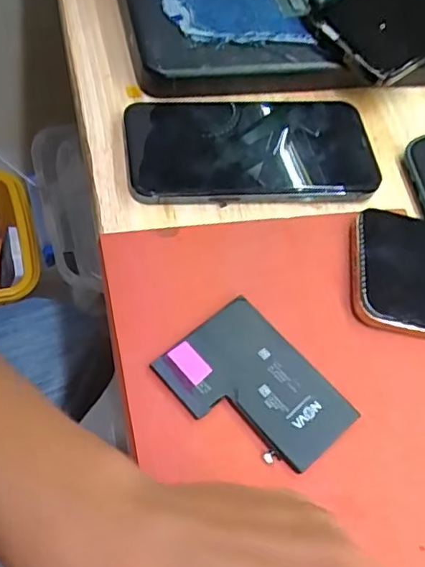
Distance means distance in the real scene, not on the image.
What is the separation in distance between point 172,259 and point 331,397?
11.3cm

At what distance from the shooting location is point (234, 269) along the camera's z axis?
1.033ft

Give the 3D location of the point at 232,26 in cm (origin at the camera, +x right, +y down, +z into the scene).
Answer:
(1.1, -16.8, 38.7)

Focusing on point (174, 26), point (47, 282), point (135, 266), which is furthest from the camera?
point (47, 282)

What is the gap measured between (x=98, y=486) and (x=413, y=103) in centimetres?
36.6

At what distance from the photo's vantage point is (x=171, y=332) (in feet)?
0.95

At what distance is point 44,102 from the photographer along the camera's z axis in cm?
141.8

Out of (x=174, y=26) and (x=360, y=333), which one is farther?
(x=174, y=26)

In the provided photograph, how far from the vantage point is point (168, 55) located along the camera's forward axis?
0.37m

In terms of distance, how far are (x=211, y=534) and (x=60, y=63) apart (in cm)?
125.3

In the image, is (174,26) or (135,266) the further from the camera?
(174,26)

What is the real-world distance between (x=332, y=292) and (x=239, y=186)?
3.36 inches

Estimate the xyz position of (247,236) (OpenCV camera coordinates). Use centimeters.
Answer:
(1.8, -2.6, 33.0)

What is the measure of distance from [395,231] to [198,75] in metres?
0.16

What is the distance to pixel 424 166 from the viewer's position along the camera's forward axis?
0.38 meters

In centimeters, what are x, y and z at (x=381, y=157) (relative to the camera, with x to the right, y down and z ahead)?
(10.9, -8.1, 39.2)

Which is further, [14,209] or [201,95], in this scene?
[14,209]

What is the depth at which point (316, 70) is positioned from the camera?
1.303 feet

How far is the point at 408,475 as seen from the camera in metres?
0.28

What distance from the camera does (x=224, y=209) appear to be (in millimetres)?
350

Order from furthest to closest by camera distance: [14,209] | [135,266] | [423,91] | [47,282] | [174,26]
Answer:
[14,209], [47,282], [423,91], [174,26], [135,266]

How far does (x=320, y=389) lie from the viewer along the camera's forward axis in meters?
0.29

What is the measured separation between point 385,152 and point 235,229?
0.13m
